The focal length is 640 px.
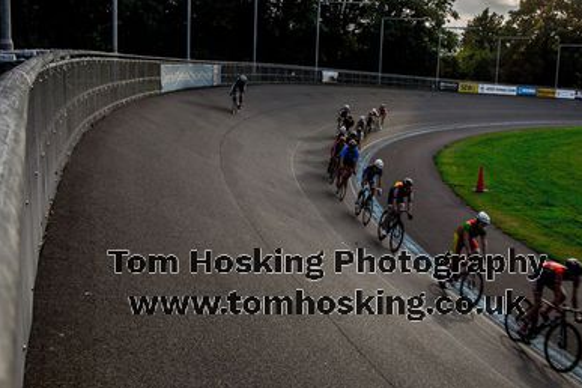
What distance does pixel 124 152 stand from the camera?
14.7m

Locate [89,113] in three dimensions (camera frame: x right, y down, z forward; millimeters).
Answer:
(-5225, -2100, 16901)

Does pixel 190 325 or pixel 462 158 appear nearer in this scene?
pixel 190 325

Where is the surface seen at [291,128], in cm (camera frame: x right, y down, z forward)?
(1, -330, 3220)

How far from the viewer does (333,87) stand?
57.0 meters

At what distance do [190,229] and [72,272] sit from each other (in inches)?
131

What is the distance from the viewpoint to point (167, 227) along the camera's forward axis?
34.9ft

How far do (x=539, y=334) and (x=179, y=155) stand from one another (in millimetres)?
10002

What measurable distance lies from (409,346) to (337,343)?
1288 mm

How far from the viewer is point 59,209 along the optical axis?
9764mm

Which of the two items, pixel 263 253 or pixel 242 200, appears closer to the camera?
pixel 263 253

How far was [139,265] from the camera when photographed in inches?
344

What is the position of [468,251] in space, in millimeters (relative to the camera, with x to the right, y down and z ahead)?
(3548, 1157, 12661)

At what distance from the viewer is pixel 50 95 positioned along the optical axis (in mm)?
9640

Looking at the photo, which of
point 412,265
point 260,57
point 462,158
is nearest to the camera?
point 412,265

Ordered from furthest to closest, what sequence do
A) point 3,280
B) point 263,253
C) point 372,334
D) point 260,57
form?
point 260,57, point 263,253, point 372,334, point 3,280

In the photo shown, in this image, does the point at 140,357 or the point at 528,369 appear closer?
the point at 140,357

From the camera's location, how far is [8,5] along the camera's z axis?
13274 mm

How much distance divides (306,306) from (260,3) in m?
67.8

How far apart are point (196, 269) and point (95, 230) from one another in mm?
1520

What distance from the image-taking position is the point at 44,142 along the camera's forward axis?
27.5 ft

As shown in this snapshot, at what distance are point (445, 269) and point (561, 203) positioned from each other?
565 inches

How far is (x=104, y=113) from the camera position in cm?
1959
